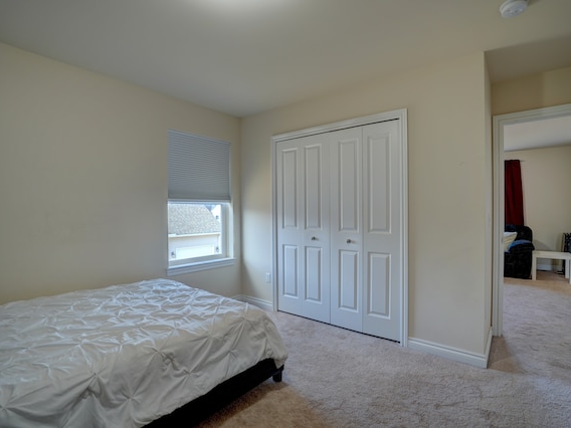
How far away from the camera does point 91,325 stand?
184 centimetres

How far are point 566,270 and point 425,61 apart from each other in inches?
209

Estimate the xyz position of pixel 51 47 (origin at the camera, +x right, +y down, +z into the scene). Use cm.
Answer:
(-181, -129, 237)

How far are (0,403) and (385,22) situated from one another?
9.11ft

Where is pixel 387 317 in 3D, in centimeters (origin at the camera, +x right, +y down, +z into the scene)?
(99, 101, 285)

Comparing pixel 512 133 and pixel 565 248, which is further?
pixel 565 248

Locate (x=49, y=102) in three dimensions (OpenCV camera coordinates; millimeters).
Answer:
(-1963, -927, 2546)

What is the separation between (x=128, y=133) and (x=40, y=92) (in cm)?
70

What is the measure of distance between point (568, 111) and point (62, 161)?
442cm

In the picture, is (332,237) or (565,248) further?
(565,248)

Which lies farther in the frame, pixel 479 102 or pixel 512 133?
pixel 512 133

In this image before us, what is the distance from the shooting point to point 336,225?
3197 millimetres

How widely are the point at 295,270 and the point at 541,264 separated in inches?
228

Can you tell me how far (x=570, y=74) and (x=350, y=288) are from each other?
2.78 metres

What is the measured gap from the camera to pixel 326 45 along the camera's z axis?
7.46 ft

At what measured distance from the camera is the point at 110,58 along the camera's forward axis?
8.28 ft

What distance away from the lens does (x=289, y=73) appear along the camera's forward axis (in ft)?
9.09

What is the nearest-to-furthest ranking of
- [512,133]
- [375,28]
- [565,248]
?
[375,28]
[512,133]
[565,248]

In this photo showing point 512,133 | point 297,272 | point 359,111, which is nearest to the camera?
point 359,111

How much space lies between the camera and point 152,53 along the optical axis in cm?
243

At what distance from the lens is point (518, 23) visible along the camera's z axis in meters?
1.95

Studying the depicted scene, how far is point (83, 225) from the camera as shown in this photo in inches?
107

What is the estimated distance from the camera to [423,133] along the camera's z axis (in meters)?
2.62
